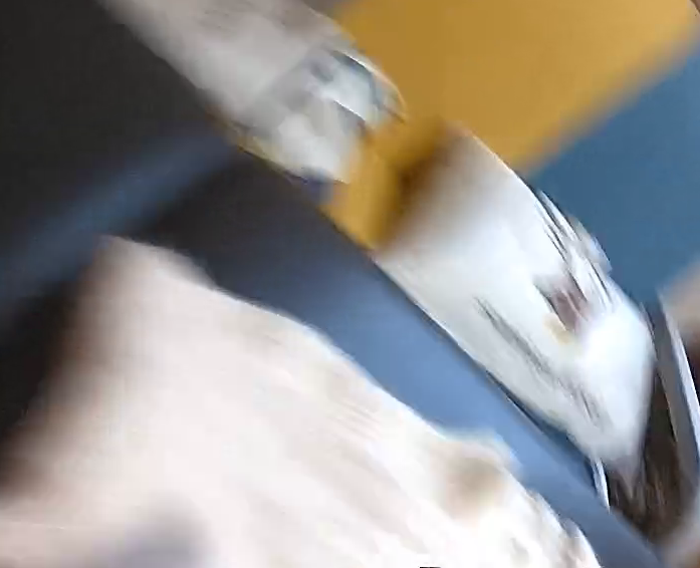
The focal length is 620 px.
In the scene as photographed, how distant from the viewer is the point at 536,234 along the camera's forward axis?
878mm

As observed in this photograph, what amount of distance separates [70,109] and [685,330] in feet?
5.112

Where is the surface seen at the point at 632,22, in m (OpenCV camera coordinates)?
(0.429, -0.460, 0.888)

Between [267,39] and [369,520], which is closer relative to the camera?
[369,520]

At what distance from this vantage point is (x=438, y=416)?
354mm

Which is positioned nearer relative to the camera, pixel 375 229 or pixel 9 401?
pixel 9 401

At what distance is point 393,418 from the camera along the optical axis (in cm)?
28.0

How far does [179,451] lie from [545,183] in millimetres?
947

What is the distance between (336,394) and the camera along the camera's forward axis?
261 mm

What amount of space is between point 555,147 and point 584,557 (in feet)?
2.631

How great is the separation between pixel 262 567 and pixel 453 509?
11.8 cm

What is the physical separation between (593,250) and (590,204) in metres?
0.114

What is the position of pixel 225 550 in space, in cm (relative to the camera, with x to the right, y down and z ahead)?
(-4.2, 7.9, 17.7)

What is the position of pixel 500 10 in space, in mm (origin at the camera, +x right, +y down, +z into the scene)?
(211, -451, 910)

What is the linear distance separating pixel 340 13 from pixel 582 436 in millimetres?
786

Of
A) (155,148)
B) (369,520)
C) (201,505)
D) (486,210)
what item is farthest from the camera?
(486,210)

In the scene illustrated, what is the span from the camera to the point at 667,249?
3.459ft

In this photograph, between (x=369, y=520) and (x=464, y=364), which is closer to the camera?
(x=369, y=520)

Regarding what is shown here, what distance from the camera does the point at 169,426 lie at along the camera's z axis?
0.191 metres

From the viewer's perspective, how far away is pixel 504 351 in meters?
0.818

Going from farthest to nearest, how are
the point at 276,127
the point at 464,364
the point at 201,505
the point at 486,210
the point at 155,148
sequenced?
the point at 486,210, the point at 276,127, the point at 464,364, the point at 155,148, the point at 201,505

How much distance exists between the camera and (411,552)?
229mm

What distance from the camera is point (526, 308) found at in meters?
0.830
